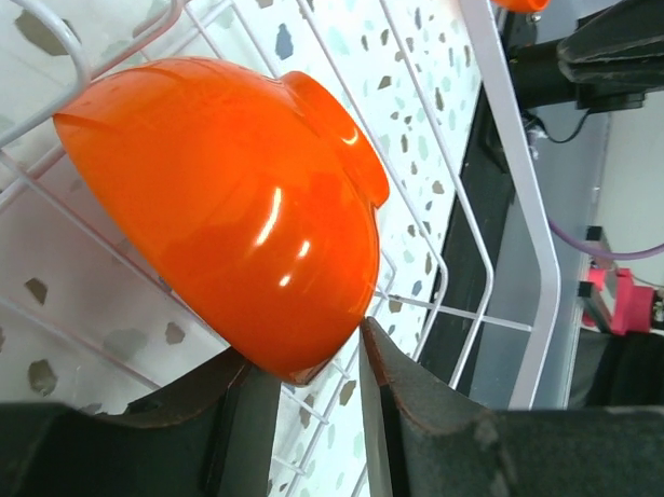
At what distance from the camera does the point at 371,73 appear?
Roughly 28.8 cm.
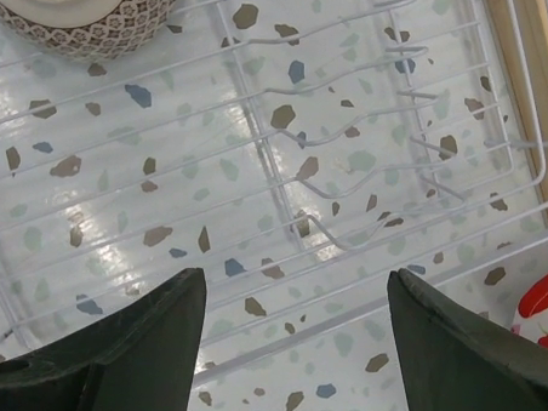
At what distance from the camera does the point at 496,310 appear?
Roughly 38.2 cm.
